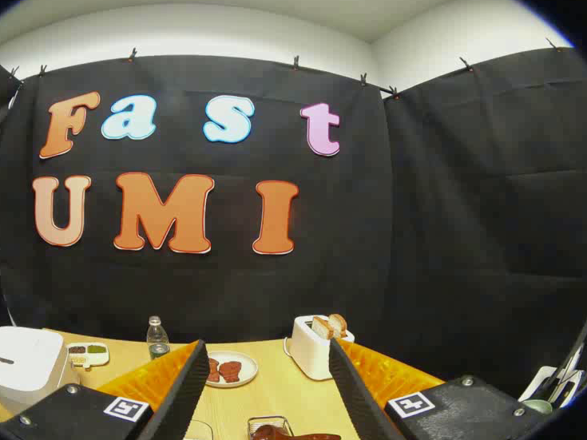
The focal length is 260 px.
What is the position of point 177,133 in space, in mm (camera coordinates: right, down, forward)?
(-423, -373, 838)

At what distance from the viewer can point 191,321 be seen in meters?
0.842

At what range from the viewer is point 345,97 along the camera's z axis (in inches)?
43.95

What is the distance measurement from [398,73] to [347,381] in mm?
1791

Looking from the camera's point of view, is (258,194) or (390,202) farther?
(390,202)

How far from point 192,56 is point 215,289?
1.138 meters

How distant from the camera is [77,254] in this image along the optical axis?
2.282 feet

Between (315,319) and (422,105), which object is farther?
(422,105)

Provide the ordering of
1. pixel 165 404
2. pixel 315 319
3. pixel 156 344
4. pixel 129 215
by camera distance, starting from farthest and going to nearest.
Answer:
pixel 129 215, pixel 315 319, pixel 156 344, pixel 165 404

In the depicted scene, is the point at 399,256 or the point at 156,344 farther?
the point at 399,256

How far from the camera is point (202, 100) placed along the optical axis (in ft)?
2.858

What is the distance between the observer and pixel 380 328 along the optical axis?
1.019 m

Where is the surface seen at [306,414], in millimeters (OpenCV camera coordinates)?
(47, 507, 426)

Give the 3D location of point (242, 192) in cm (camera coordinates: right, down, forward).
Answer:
(-18.5, -11.7, 91.8)

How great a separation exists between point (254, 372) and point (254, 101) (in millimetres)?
1098

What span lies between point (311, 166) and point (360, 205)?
28.7cm

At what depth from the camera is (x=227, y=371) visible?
0.596 meters

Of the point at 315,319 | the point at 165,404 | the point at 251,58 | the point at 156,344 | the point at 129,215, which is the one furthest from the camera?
the point at 251,58

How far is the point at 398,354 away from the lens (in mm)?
880

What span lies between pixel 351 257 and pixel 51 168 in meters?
1.340

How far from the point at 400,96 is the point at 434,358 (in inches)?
55.86

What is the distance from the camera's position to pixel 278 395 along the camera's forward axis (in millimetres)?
508

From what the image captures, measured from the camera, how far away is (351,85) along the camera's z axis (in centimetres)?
114.0
